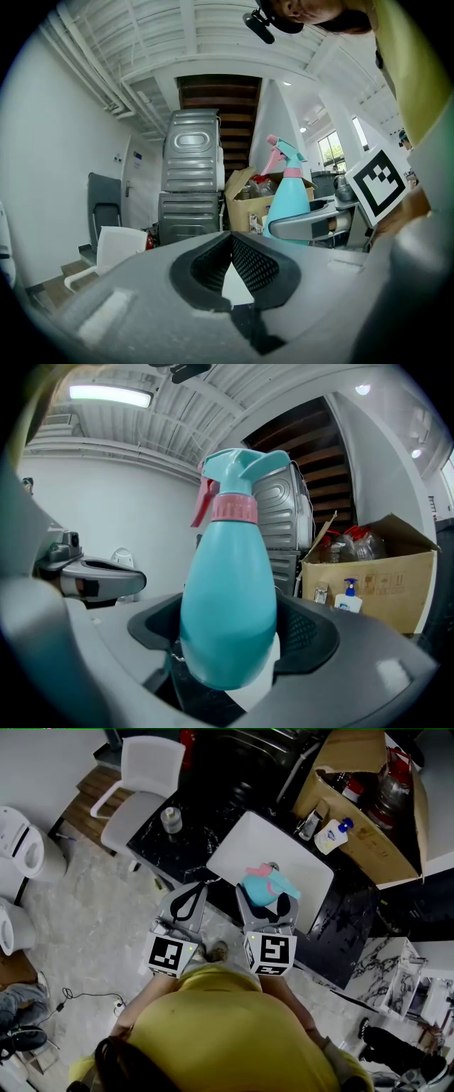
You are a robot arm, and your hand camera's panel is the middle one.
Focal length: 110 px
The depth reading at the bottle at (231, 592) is 5 cm.
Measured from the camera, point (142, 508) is 151 cm away.
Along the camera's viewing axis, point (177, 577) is 186 cm out.
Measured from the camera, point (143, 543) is 152 cm away.
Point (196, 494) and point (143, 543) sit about 145 cm from each other.
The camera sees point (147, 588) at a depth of 151 cm.
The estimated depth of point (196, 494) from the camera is 216 cm.
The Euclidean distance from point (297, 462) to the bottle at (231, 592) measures 186 cm.
